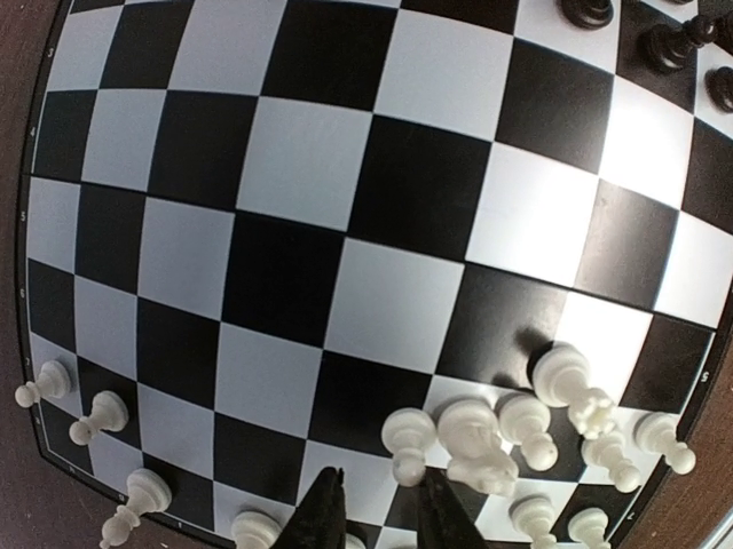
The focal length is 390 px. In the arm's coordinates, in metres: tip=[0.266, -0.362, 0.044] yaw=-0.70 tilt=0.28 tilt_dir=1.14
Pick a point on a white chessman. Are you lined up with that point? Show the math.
White chessman: at (482, 466)
Where the gripper would land: (385, 449)
Error right in the image ~ 0.024 m
Error up in the image ~ 0.011 m, after correcting for the viewing angle (in raw pixels, the point is below the landing spot)
Image right, in the arm's axes = (cos(yaw), sin(yaw)) = (cos(-0.70), sin(-0.70)) = (0.765, -0.644)
Image up, in the arm's axes = (-sin(yaw), cos(yaw)) = (0.644, 0.765)
Move = error right * image right + error up * image up = 0.024 * (0.765, -0.644) + 0.011 * (0.644, 0.765) = (0.025, -0.007) m
Goal = tip + move = (0.266, -0.362) + (0.025, -0.007) = (0.291, -0.369) m
Length of the move = sqrt(0.025**2 + (-0.007)**2) = 0.026 m
Lined up (within 0.02 m)? 0.026 >= 0.02, so no
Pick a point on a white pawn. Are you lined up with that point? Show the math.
White pawn: at (108, 416)
Where the gripper would land: (385, 449)
Error right in the image ~ -0.098 m
Error up in the image ~ 0.003 m
Image right, in the arm's axes = (cos(yaw), sin(yaw)) = (cos(-0.70), sin(-0.70)) = (0.765, -0.644)
Image up, in the arm's axes = (-sin(yaw), cos(yaw)) = (0.644, 0.765)
Move = error right * image right + error up * image up = -0.098 * (0.765, -0.644) + 0.003 * (0.644, 0.765) = (-0.073, 0.065) m
Goal = tip + move = (0.266, -0.362) + (-0.073, 0.065) = (0.193, -0.297) m
Length of the move = sqrt((-0.073)**2 + 0.065**2) = 0.098 m
Lined up (within 0.02 m)? 0.098 >= 0.02, so no
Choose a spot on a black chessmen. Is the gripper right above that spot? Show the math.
Black chessmen: at (601, 16)
Where the gripper would land: (385, 449)
Error right in the image ~ 0.059 m
Error up in the image ~ 0.127 m
Image right, in the arm's axes = (cos(yaw), sin(yaw)) = (cos(-0.70), sin(-0.70)) = (0.765, -0.644)
Image up, in the arm's axes = (-sin(yaw), cos(yaw)) = (0.644, 0.765)
Move = error right * image right + error up * image up = 0.059 * (0.765, -0.644) + 0.127 * (0.644, 0.765) = (0.127, 0.059) m
Goal = tip + move = (0.266, -0.362) + (0.127, 0.059) = (0.393, -0.303) m
Length of the move = sqrt(0.127**2 + 0.059**2) = 0.140 m
Lined up (within 0.02 m)? 0.140 >= 0.02, so no
